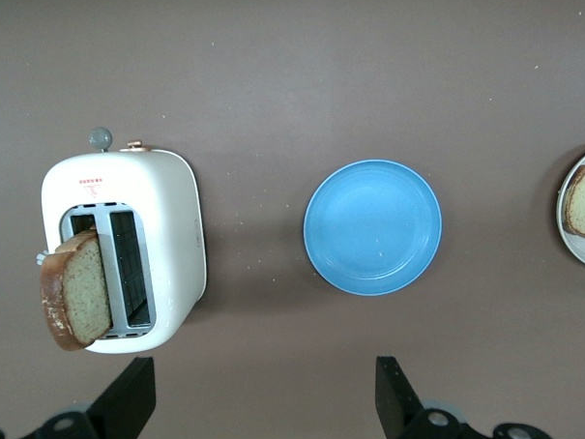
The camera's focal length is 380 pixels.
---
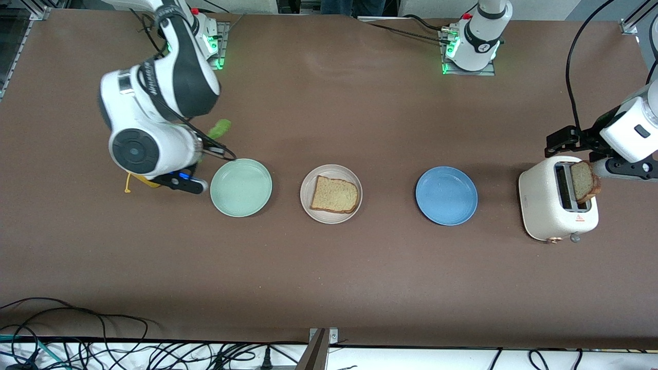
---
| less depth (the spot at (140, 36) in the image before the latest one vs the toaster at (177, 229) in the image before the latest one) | The toaster at (177, 229) in the image before the latest one |
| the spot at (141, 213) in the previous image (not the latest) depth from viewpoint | 38.9 centimetres |
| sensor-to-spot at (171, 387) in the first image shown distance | 59.7 centimetres |
